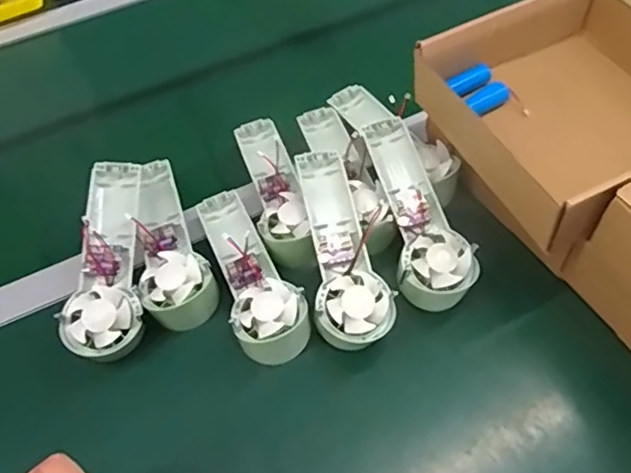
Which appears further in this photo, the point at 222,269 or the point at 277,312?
the point at 222,269

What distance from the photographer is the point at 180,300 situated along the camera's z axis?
490mm

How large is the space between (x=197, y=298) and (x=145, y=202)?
132 millimetres

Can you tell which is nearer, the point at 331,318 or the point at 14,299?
the point at 331,318

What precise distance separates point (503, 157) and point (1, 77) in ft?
2.234

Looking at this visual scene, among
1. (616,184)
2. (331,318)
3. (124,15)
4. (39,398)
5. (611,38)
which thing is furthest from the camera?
(124,15)

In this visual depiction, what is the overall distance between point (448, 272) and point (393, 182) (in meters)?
0.097

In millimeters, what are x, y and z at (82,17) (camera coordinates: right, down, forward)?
(-327, -309, 811)

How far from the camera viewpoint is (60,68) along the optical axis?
0.818 m

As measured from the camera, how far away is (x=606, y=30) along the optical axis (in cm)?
56.8

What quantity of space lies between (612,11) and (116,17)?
63.9cm

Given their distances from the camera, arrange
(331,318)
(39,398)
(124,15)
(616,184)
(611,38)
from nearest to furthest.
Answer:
(616,184), (331,318), (39,398), (611,38), (124,15)

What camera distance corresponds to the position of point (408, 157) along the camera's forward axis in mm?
529

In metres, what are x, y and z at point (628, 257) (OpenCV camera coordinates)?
(0.254, 0.017, 0.473)

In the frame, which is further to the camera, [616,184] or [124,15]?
[124,15]

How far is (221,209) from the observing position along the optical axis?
1.847ft

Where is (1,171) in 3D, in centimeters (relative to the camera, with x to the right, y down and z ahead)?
(-35.5, -7.5, 66.5)

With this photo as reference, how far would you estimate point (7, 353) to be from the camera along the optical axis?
53.3 cm

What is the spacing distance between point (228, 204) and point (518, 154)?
0.274 metres

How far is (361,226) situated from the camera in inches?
19.77

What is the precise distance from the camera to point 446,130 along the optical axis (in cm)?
53.8

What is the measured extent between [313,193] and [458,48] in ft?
0.609

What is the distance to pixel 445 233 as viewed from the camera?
0.493 metres
